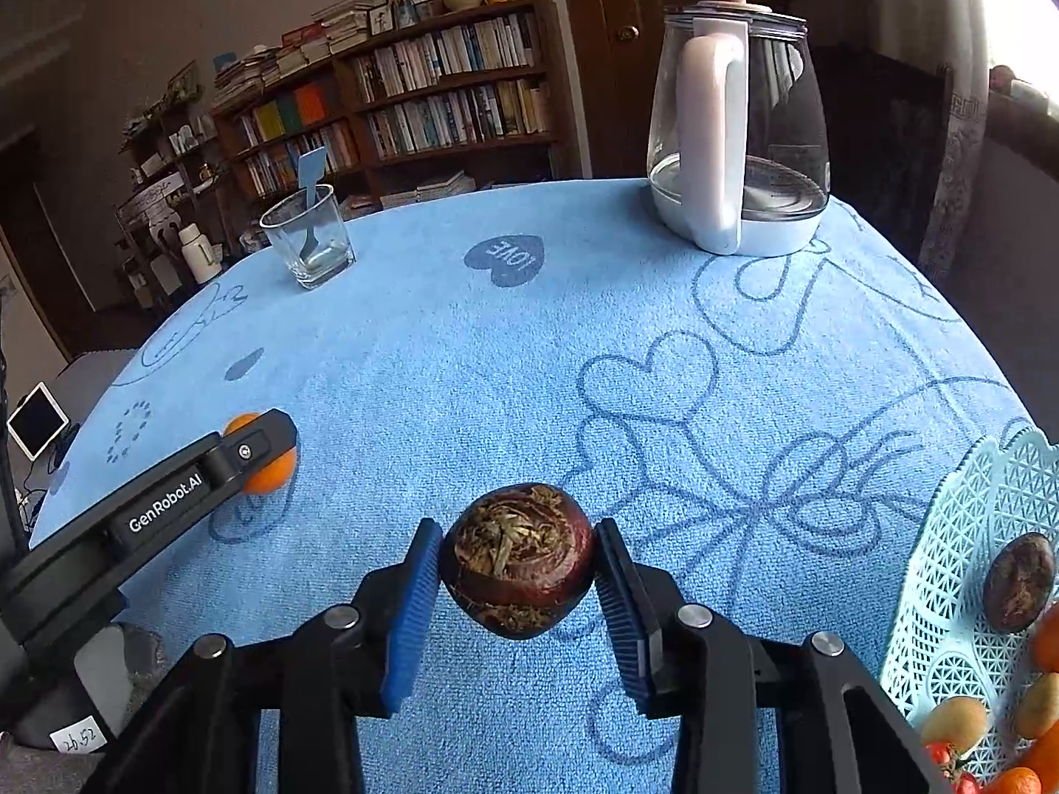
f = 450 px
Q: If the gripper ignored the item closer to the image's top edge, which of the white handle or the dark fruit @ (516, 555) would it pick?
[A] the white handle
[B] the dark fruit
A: B
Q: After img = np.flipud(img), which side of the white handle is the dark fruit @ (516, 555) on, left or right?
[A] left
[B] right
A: A
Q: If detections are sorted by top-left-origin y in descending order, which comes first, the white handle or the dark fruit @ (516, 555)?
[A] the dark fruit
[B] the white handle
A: A
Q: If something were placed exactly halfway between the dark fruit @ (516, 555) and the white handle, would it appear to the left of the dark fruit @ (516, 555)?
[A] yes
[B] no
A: B
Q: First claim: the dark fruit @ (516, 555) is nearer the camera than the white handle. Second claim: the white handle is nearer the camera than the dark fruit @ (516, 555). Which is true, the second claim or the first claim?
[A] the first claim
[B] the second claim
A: A
